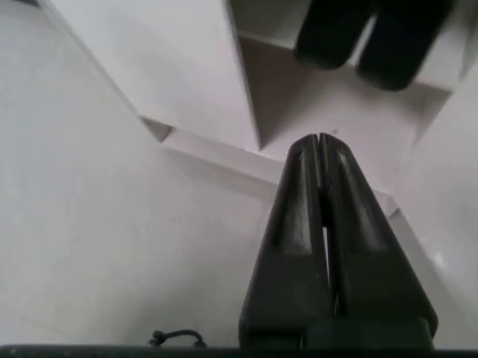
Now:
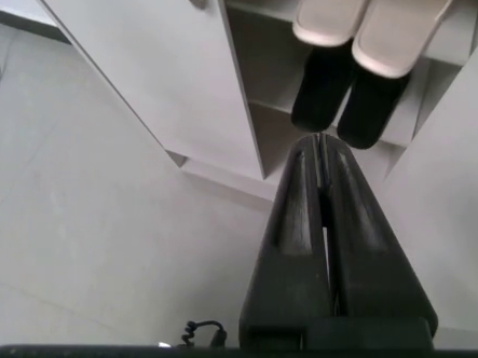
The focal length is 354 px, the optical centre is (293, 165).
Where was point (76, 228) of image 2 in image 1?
[33, 214]
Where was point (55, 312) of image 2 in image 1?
[2, 316]
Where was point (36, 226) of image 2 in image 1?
out of view
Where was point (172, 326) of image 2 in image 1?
[144, 333]
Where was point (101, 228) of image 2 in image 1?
[64, 214]
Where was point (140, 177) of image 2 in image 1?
[114, 155]
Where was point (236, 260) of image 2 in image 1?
[226, 252]
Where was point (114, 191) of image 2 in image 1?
[82, 171]
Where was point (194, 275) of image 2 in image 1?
[174, 270]
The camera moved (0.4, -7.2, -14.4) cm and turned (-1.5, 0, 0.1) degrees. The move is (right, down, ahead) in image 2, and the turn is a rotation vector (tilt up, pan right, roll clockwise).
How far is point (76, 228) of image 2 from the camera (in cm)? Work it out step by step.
In image 1: (33, 214)
Lens distortion: small
With the camera's turn undone = (33, 214) rotated by (1.5, 0, -0.1) degrees = (34, 205)
Shift in x = 34 - 76 = -42 px
Pixels from centre = 34 - 293 = -259 px
Depth = (focal length * move right - pixels from centre * move ahead) / shift = (354 * 0.4 - (-259) * (-14.4)) / (-42) = (141.6 - 3729.6) / (-42) = -3588 / (-42) = 85.4 cm
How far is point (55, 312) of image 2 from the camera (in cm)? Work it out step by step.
In image 1: (2, 316)
Lens distortion: small
With the camera's turn undone = (2, 316) rotated by (1.5, 0, -0.1) degrees = (5, 306)
Shift in x = 5 - 55 = -50 px
Pixels from centre = 5 - 293 = -288 px
Depth = (focal length * move right - pixels from centre * move ahead) / shift = (354 * 0.4 - (-288) * (-14.4)) / (-50) = (141.6 - 4147.2) / (-50) = -4005.6 / (-50) = 80.1 cm
